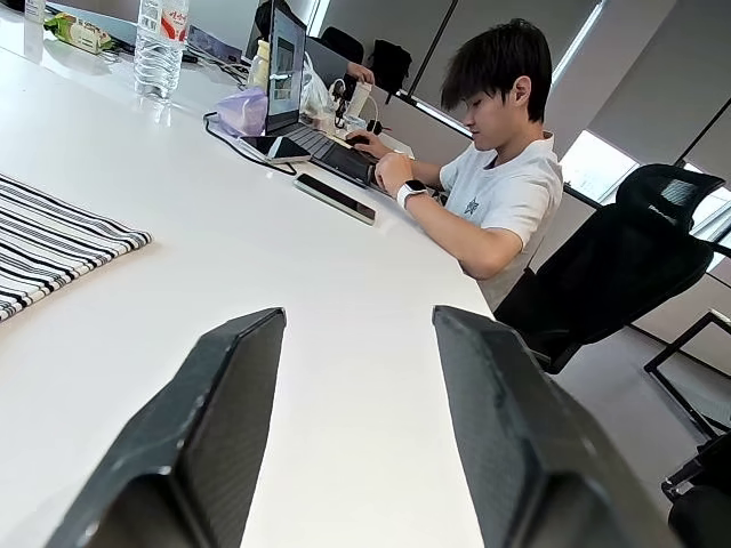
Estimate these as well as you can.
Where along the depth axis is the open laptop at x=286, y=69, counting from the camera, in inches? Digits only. 30.6
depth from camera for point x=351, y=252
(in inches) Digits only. 18.6
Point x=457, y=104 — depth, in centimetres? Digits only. 82.4
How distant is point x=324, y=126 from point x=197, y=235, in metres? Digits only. 0.842
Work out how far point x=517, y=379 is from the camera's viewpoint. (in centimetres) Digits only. 6.2
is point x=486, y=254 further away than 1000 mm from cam no
